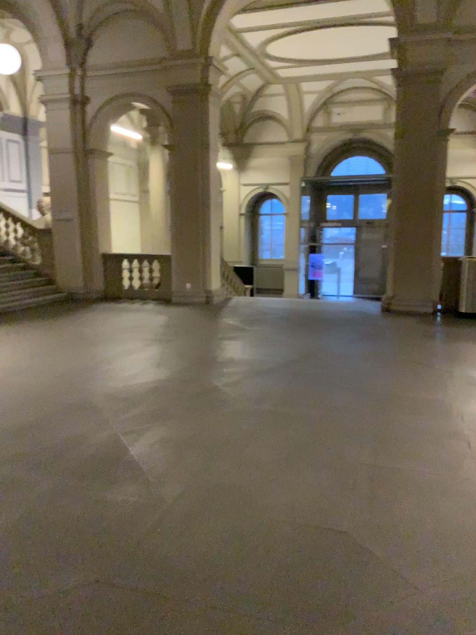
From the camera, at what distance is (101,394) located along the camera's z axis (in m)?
4.92

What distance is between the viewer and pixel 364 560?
2496mm

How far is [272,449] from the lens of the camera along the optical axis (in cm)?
376

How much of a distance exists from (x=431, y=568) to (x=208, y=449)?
1.73 meters

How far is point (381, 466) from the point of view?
3.47 meters

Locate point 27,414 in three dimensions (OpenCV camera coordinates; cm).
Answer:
(-175, 86, 441)

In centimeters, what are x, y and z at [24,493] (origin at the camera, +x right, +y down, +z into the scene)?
(-126, 108, 313)

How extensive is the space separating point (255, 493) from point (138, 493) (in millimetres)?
687

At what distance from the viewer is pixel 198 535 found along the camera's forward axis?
2701 mm

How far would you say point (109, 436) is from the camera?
3969 mm

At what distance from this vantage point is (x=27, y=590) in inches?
90.0

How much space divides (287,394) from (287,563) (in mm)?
2520

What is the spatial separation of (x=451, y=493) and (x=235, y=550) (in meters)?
1.38

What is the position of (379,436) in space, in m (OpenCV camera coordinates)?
(1.06, 0.94, 3.96)

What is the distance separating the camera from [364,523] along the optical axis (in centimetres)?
281

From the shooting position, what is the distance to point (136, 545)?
2.62m
